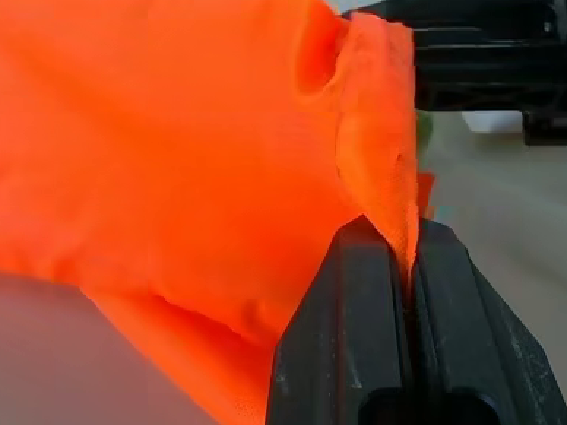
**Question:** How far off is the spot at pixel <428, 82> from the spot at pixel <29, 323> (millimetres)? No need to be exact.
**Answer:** 118 millimeters

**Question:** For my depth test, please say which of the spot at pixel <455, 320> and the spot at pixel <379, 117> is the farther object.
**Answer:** the spot at pixel <379, 117>

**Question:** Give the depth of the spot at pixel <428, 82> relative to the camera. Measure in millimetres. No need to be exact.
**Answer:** 154 millimeters

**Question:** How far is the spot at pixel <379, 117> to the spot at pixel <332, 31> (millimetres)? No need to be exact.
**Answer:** 43 millimeters

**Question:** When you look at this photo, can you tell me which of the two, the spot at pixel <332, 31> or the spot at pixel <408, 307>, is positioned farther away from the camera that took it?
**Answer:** the spot at pixel <332, 31>

